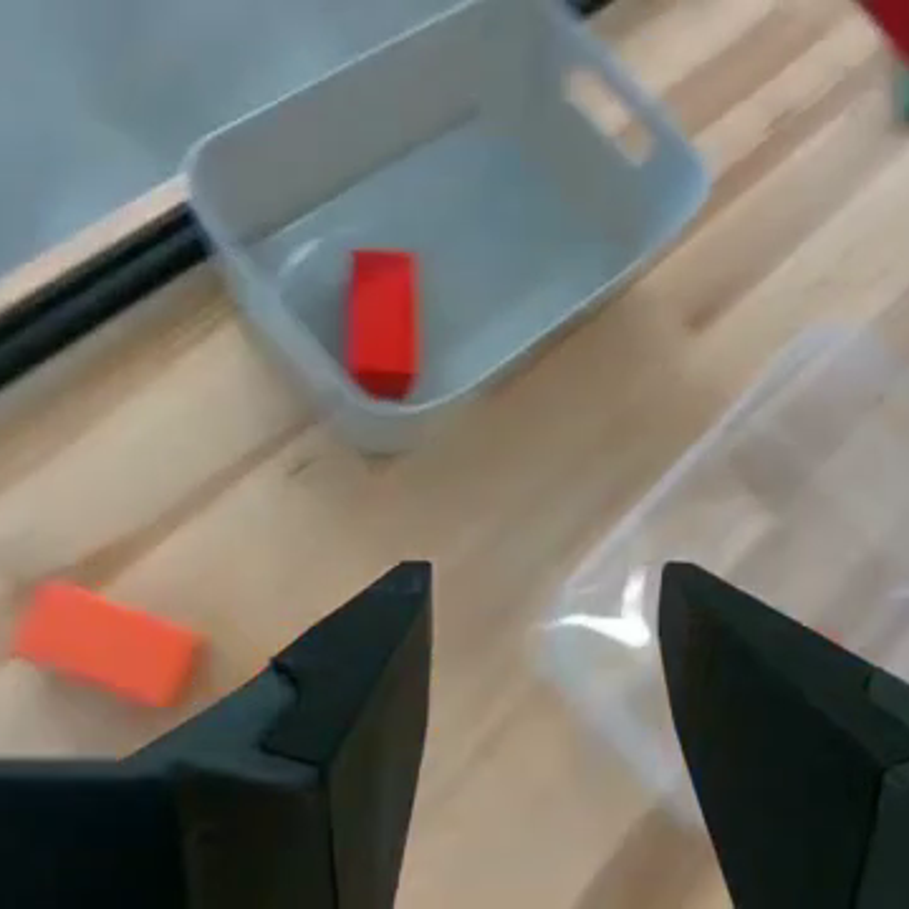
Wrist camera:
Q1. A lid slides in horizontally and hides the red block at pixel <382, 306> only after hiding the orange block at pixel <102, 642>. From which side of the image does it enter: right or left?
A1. Left

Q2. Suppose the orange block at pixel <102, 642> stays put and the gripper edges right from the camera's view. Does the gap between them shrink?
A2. No

